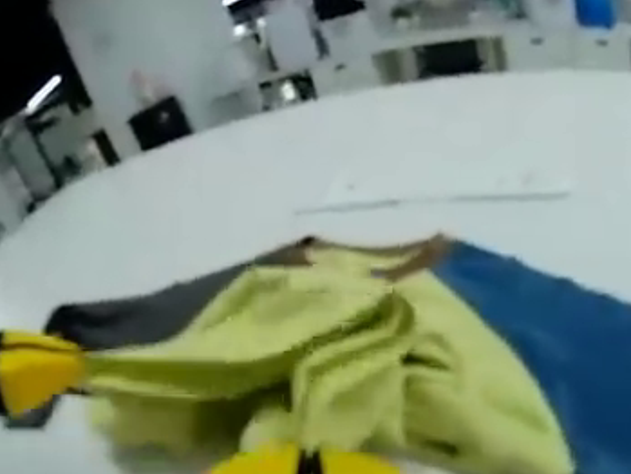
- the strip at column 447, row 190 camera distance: 38 cm
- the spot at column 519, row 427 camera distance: 15 cm
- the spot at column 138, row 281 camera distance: 43 cm
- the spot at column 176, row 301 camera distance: 35 cm
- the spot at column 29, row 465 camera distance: 21 cm
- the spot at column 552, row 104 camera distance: 52 cm
